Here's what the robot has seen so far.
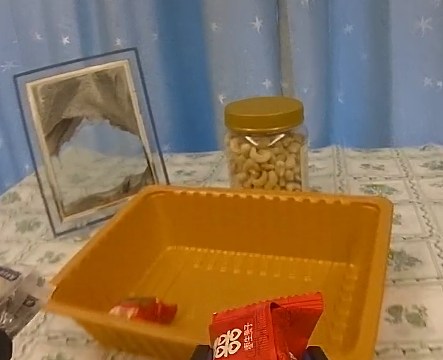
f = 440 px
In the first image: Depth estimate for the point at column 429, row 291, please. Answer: 38.3 cm.
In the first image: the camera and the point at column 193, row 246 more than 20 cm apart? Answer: Yes.
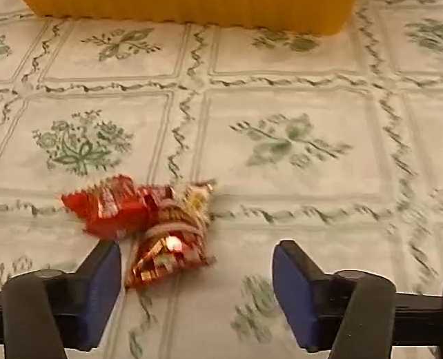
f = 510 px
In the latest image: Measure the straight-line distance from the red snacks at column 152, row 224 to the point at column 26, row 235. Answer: 5.9 cm.
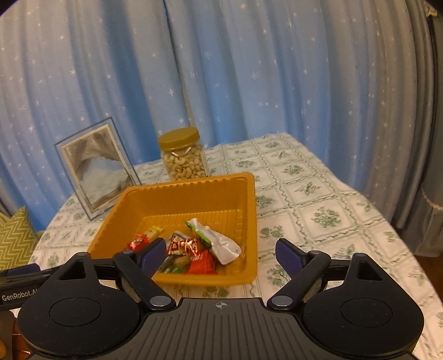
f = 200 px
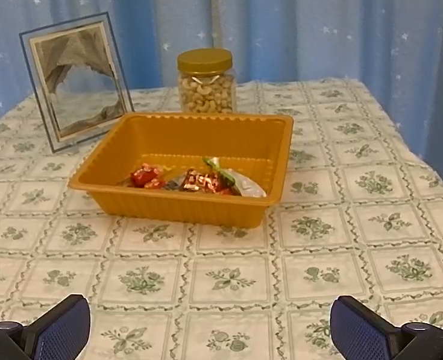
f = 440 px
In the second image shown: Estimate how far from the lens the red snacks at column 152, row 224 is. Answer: 19.4 cm.
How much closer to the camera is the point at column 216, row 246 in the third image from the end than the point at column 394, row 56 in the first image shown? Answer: 54.2 cm.
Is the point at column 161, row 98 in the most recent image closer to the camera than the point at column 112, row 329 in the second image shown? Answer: No.
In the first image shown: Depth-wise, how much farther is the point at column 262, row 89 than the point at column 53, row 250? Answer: 23.0 cm.
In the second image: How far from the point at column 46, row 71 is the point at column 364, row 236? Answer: 20.6 cm.
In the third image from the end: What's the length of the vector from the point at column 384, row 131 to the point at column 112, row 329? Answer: 14.8 cm.
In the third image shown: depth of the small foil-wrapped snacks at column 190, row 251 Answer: 30.3 cm.
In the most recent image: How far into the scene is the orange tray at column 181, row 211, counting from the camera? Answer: 56.5 cm.
